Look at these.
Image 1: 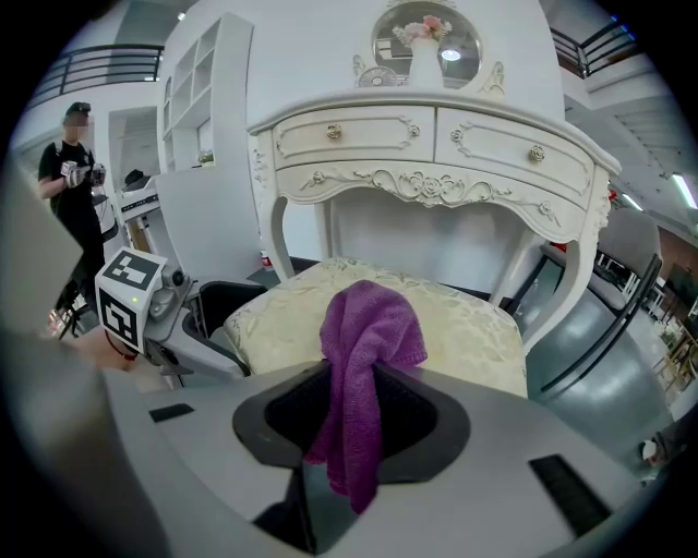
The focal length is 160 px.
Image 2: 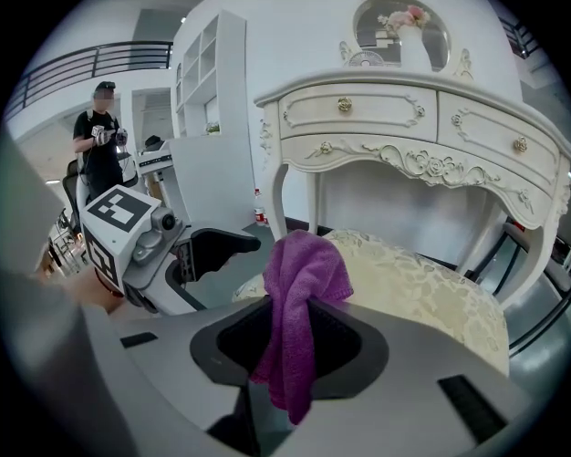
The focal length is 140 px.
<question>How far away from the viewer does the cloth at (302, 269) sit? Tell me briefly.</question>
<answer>4.4 in from the camera.</answer>
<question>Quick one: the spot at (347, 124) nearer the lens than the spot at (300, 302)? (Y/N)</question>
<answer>N</answer>
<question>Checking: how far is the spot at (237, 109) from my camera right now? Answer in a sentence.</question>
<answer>It's about 31.5 in away.</answer>
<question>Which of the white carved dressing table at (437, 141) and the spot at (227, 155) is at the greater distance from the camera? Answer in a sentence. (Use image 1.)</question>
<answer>The spot at (227, 155) is further away.</answer>
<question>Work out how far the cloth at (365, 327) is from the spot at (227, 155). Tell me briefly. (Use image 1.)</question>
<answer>47.9 in</answer>
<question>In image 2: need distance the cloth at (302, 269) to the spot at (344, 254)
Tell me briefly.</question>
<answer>Somewhere around 3.8 in.</answer>
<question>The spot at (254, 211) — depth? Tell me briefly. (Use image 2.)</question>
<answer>Approximately 47.6 in.</answer>
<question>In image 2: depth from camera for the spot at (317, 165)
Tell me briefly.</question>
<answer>Depth: 13.0 in.</answer>
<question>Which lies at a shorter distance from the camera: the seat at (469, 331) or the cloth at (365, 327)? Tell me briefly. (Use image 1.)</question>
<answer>The cloth, it seems.</answer>
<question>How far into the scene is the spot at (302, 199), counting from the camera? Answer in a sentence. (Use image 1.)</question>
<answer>It's 15.2 in away.</answer>
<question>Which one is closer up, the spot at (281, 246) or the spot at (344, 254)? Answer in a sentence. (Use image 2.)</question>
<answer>It looks like the spot at (281, 246) is nearer.</answer>
